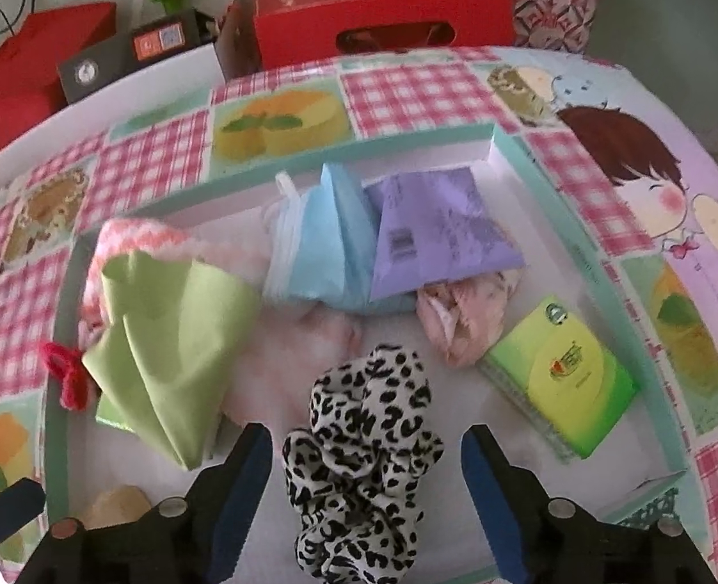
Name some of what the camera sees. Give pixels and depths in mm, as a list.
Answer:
- purple packet (439, 222): 167 mm
- leopard-print scrunchie (363, 465): 126 mm

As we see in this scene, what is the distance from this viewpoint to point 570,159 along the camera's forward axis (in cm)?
24.7

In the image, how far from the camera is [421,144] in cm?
23.0

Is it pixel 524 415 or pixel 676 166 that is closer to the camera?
pixel 524 415

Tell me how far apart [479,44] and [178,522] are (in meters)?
0.541

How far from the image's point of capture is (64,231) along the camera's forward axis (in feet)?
0.853

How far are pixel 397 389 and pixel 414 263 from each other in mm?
52

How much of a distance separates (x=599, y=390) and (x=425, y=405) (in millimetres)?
79

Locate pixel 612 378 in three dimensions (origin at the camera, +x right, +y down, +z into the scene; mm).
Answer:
(107, 34, 139)

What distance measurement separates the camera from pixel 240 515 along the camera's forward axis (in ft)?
0.263

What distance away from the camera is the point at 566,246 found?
186mm

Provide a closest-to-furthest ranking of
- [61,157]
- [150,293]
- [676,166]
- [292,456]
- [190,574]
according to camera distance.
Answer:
1. [190,574]
2. [292,456]
3. [150,293]
4. [676,166]
5. [61,157]

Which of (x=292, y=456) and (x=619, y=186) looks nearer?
(x=292, y=456)

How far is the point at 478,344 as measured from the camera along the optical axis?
153 mm

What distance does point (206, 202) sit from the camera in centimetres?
22.6

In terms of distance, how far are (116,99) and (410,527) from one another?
0.485 meters

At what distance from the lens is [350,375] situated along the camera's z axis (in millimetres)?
144

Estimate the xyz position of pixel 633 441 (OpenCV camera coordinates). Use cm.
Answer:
(12.9, 6.7, 14.1)
